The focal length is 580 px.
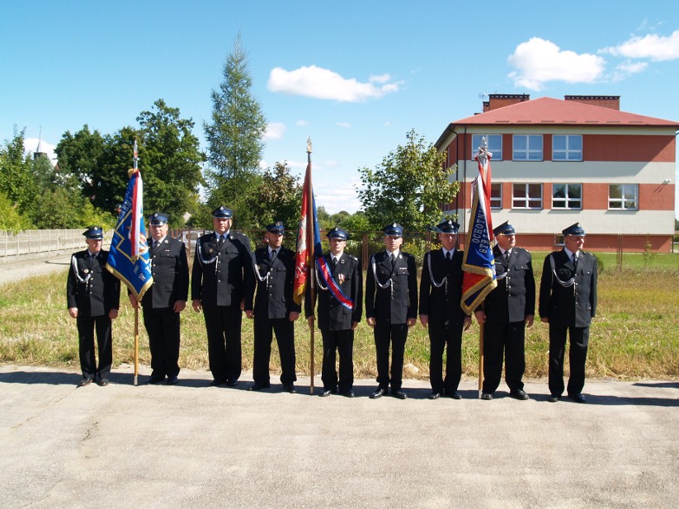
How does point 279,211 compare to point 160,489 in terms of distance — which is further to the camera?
point 279,211

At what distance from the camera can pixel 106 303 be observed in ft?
21.7

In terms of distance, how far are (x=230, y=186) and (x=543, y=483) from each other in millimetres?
27930

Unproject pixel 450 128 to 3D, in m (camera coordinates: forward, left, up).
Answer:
(34.34, -6.65, 7.54)

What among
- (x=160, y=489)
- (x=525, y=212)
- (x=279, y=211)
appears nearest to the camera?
(x=160, y=489)

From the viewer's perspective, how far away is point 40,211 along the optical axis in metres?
51.6

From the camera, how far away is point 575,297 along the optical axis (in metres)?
5.95

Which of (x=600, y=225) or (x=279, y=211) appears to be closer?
(x=279, y=211)

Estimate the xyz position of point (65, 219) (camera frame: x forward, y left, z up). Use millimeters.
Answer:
(52581, 25034, 3241)

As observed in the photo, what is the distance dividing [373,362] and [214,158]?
26.0m

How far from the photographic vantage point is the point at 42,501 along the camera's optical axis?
3783mm

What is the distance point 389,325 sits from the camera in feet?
20.0

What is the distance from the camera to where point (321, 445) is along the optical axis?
474cm

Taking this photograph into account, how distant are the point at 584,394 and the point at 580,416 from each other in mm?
806

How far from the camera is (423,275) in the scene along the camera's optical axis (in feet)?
20.4

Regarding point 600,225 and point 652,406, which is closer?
point 652,406

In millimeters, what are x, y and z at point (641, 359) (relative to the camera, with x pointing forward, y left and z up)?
(7341, -3856, -1338)

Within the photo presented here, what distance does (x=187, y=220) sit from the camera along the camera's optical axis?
3133 inches

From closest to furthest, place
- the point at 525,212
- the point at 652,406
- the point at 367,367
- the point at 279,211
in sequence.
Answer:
the point at 652,406 → the point at 367,367 → the point at 279,211 → the point at 525,212

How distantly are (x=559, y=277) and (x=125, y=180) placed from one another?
56.8 m

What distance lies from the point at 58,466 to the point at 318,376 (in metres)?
3.28

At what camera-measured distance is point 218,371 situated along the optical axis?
654cm

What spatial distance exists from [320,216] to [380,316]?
45.7 m
